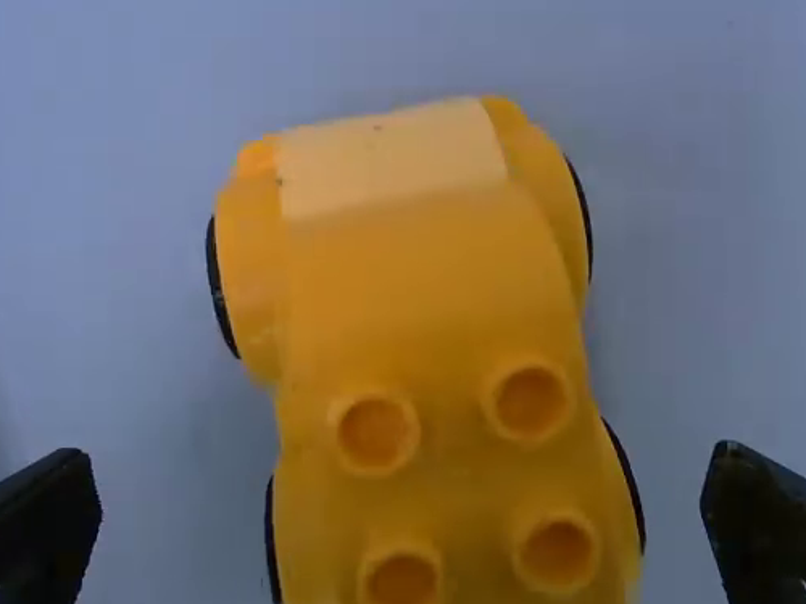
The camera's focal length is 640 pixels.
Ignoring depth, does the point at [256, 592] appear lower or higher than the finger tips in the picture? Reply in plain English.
The point at [256, 592] is lower in the picture.
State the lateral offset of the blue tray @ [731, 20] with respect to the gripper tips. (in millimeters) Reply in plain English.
Compared with the fingertips, the blue tray @ [731, 20] sits off to the side by 71 mm right.
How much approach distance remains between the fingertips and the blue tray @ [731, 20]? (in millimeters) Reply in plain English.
To be level with the blue tray @ [731, 20], the gripper must still advance 72 mm.
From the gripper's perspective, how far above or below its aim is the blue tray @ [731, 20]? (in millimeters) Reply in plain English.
In the gripper's frame, the blue tray @ [731, 20]'s up/down displacement from the approach line is 59 mm up.
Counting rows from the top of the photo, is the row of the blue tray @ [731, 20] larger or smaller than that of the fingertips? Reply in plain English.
The row number is smaller for the blue tray @ [731, 20].
